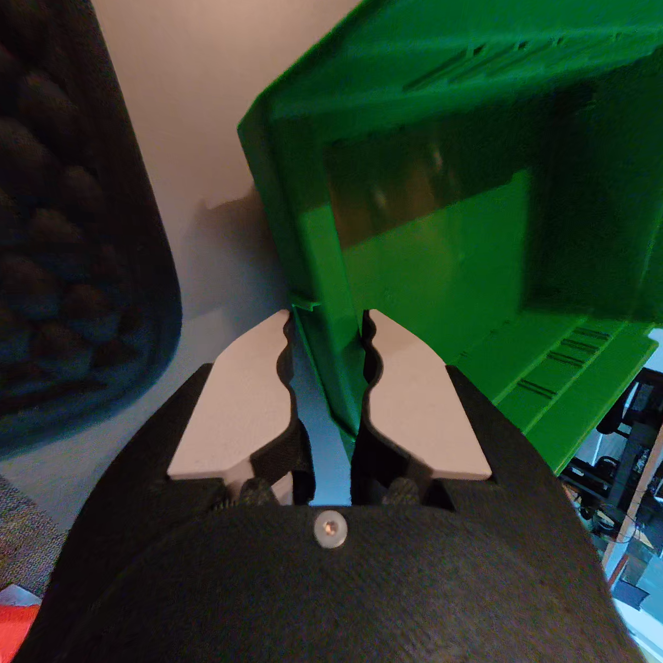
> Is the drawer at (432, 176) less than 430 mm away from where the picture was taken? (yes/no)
Yes.
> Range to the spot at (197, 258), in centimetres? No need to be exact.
12 cm.
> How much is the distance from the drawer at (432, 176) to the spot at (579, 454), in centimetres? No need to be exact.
412 cm.
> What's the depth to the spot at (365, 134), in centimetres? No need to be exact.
14 cm.
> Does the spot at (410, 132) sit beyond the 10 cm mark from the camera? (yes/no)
Yes.
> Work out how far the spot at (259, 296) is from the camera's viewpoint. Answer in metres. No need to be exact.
0.15 m.
